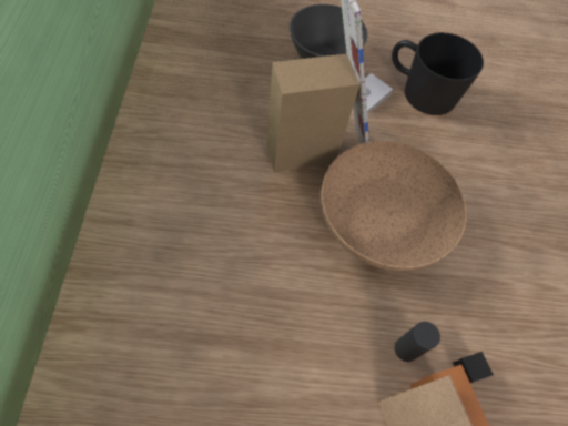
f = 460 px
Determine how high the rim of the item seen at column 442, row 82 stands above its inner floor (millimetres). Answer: 75
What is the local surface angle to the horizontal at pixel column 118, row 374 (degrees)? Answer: 0
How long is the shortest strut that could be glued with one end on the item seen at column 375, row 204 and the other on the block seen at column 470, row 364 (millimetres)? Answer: 103
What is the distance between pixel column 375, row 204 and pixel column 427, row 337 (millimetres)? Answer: 196
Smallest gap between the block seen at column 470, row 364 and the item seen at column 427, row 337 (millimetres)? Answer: 38
